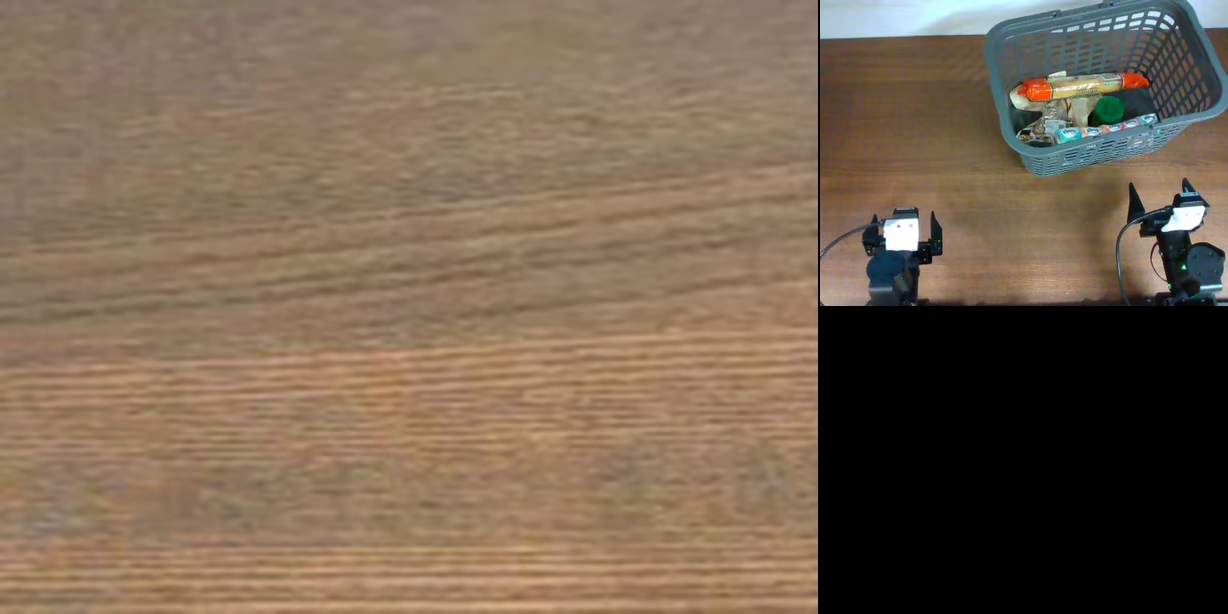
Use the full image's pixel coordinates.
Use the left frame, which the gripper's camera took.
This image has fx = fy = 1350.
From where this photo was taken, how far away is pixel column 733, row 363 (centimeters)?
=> 26.2 cm.
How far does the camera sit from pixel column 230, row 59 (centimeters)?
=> 33.2 cm.
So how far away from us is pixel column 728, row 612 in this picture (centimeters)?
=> 23.2 cm.
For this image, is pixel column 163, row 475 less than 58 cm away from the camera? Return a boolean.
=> True
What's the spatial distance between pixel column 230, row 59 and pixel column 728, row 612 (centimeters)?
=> 17.9 cm.
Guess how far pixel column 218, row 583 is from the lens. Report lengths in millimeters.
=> 244 mm.
